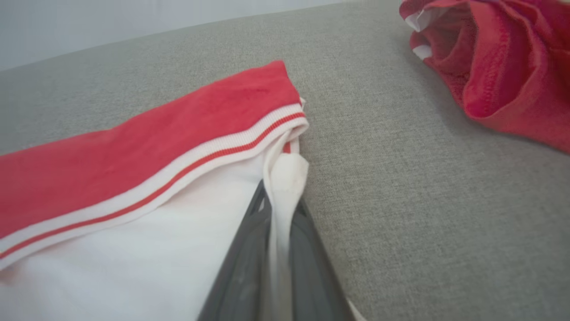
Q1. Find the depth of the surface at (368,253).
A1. About 9.5 centimeters.

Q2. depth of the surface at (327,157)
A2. The surface at (327,157) sits about 12.3 centimeters away.

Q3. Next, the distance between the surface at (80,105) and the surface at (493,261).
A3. Looks like 28.9 centimeters.

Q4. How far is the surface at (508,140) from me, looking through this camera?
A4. It's about 12.2 centimeters away.

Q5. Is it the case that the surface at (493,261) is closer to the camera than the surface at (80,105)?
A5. yes

